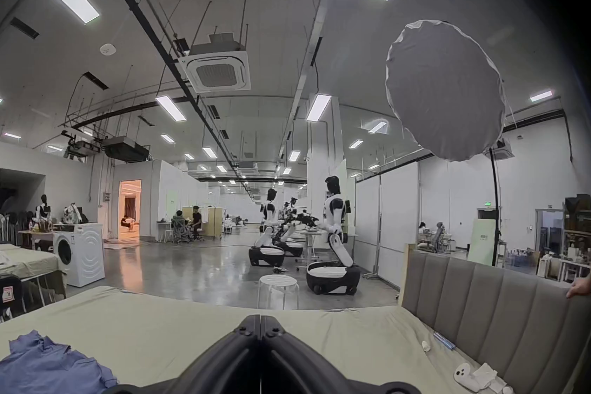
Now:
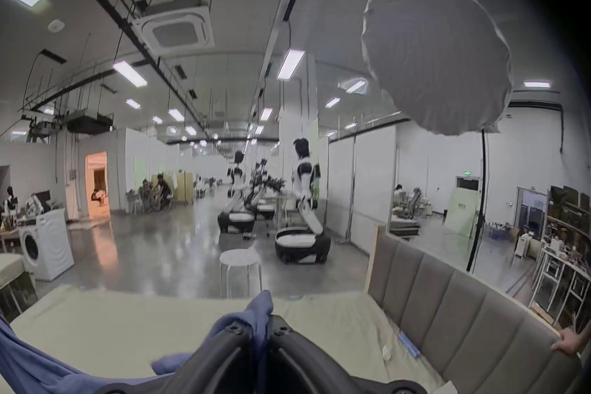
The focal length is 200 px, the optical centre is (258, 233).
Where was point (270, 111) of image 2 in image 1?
[298, 152]
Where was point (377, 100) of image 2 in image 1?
[398, 139]
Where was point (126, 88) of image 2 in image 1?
[163, 122]
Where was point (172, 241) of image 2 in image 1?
[200, 272]
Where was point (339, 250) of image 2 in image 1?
[367, 283]
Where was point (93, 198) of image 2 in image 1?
[123, 223]
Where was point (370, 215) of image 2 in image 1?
[396, 249]
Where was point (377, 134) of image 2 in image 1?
[401, 170]
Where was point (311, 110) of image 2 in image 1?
[337, 151]
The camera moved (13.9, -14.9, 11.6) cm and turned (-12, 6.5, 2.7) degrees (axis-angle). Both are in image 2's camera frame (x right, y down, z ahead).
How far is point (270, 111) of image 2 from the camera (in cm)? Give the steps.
Match in image 1: (298, 152)
Lens distortion: too large to triangulate
Estimated depth ~ 642.7 cm
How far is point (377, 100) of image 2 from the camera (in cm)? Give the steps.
Match in image 1: (398, 139)
Lens distortion: too large to triangulate
Estimated depth ~ 619.8 cm
